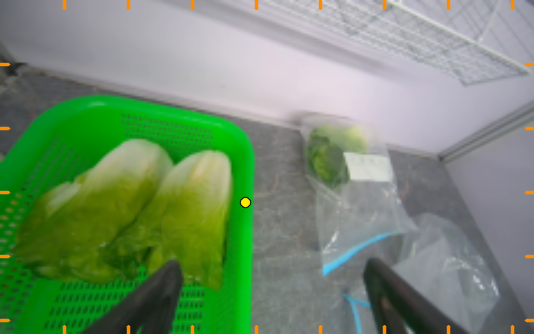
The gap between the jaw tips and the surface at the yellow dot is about 0.166 m.
